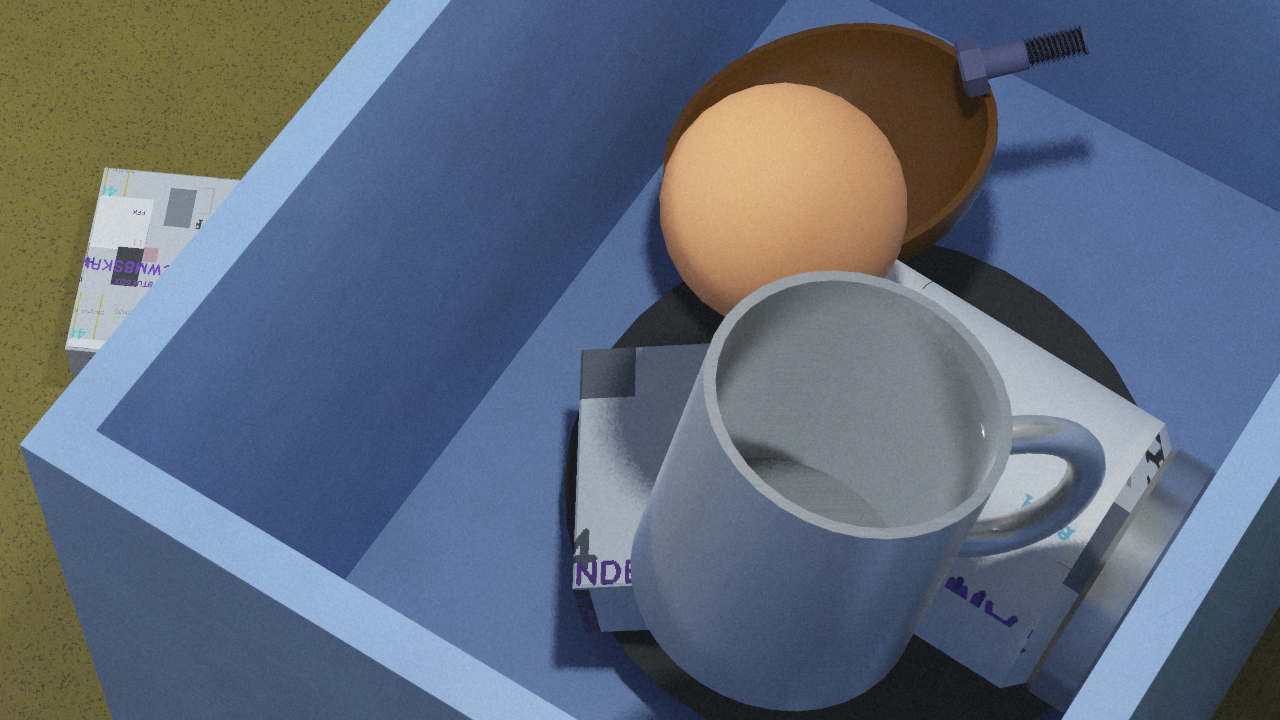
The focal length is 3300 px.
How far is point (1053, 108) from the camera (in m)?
1.108
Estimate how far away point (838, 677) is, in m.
0.844
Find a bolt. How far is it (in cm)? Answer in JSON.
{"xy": [1012, 57], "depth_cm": 100.3}
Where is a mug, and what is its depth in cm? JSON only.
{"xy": [843, 446], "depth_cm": 88.3}
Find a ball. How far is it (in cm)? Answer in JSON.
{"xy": [780, 193], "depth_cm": 85.5}
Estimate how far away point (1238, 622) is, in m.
0.908
